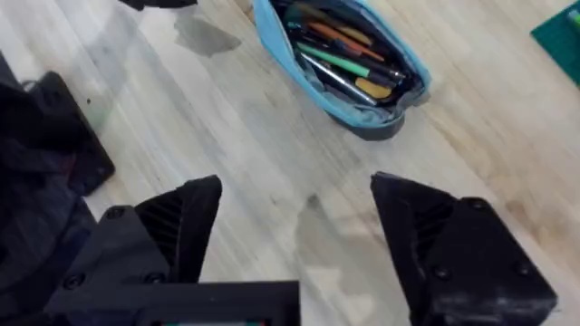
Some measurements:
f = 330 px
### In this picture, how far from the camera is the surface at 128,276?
10.9 centimeters

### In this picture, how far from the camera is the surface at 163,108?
47.9 centimeters

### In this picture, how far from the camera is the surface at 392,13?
41.2 centimeters

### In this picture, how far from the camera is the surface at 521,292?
9.8 centimeters

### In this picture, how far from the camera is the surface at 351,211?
40.5 centimeters

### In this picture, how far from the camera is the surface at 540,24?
37.1 centimeters

